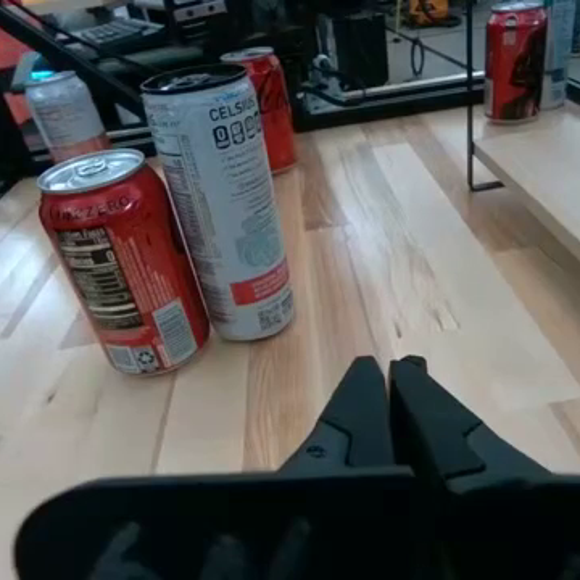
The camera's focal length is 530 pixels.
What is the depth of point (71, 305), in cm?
40.1
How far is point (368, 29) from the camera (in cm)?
54.2
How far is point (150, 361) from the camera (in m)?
0.307
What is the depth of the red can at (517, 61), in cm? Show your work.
Physical span ≈ 6.5 cm
Edges: (485, 60), (543, 63)
Span in pixels = √((543 − 485)² + (63 − 60)²) = 58 px
Depth = focal length × physical span ÷ span in pixels = 530 × 6.5 ÷ 58 = 59.4 cm
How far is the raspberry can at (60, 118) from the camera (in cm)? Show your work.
Physical span ≈ 6.6 cm
Edges: (37, 128), (94, 106)
Span in pixels = √((94 − 37)² + (128 − 106)²) = 61 px
Depth = focal length × physical span ÷ span in pixels = 530 × 6.6 ÷ 61 = 57.3 cm
